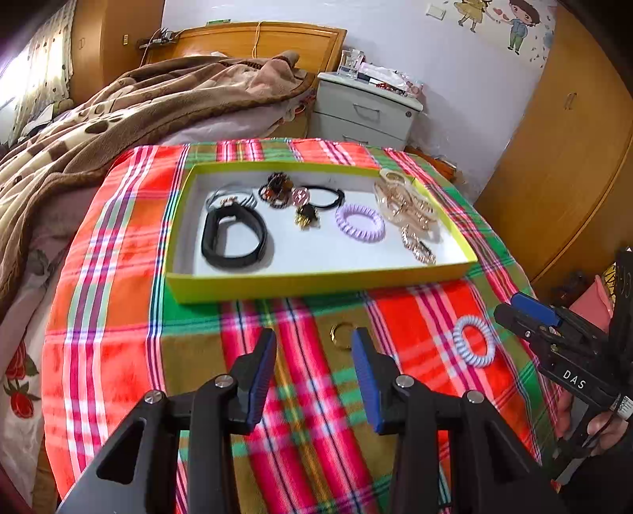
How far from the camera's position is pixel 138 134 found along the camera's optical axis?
1.069 feet

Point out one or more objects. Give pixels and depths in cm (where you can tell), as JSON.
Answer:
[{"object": "grey nightstand", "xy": [368, 107], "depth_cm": 72.4}, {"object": "wooden wardrobe", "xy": [574, 158]}, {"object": "gold ring", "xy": [342, 335]}, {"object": "purple coil tie", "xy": [360, 223]}, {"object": "brown blanket", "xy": [139, 107]}, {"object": "yellow-green tray", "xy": [317, 283], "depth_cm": 16.8}]

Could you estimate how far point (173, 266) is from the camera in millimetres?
152

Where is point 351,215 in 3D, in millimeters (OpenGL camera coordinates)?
(41, 60, -253)

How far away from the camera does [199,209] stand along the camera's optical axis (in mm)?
217

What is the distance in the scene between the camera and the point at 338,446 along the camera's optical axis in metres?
0.12

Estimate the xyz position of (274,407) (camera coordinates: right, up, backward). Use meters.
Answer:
(-0.023, -0.082, -0.130)

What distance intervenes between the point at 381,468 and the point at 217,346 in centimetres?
13.5

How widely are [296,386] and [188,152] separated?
32.0 cm

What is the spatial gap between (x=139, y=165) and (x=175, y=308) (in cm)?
24.1

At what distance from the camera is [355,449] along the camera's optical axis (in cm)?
12.0

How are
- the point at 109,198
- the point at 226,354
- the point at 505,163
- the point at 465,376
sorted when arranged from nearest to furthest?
1. the point at 226,354
2. the point at 465,376
3. the point at 109,198
4. the point at 505,163

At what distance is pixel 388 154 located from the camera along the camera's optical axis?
0.40 metres

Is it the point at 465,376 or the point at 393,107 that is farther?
the point at 393,107

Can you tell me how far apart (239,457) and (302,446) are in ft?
0.12

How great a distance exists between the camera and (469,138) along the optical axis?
3.238 ft

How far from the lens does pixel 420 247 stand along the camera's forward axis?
240 mm

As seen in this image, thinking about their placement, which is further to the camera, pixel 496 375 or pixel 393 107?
pixel 393 107
